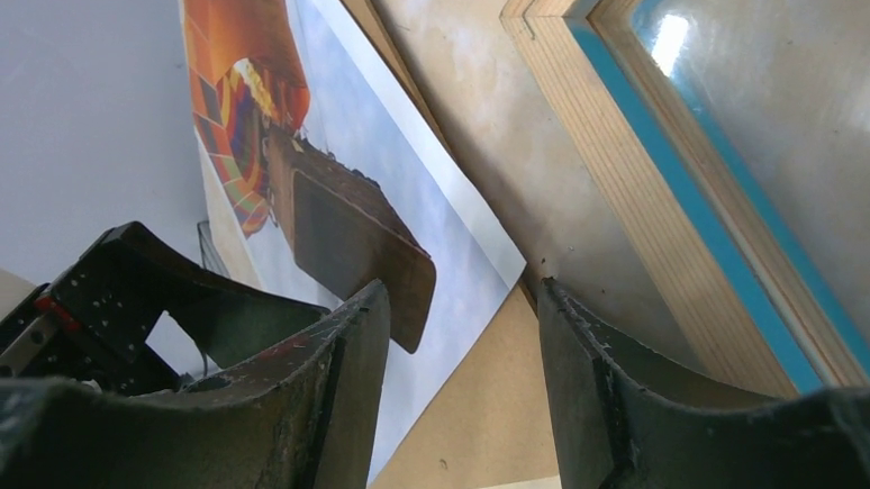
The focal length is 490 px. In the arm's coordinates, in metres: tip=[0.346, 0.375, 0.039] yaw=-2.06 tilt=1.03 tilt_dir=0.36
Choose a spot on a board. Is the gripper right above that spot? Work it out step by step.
Board: pixel (483, 410)
Where the gripper would land: (492, 280)
Gap right in the picture: about -0.011 m
Gap up in the picture: about -0.058 m
Picture right, in the arm's axes = (cos(yaw), sin(yaw)) = (cos(-2.06), sin(-2.06)) = (-0.470, -0.883)
Picture up, in the arm's axes = (-sin(yaw), cos(yaw)) = (0.883, -0.470)
Move = gap right * picture right + gap up * picture up = -0.011 * (-0.470, -0.883) + (-0.058) * (0.883, -0.470) = (-0.046, 0.037) m
New position = tip + move = (0.346, 0.375) + (-0.046, 0.037) = (0.300, 0.412) m
Distance to move = sqrt((-0.046)^2 + 0.037^2) = 0.059 m
Lined up (within 0.02 m)? 0.059 >= 0.02, so no
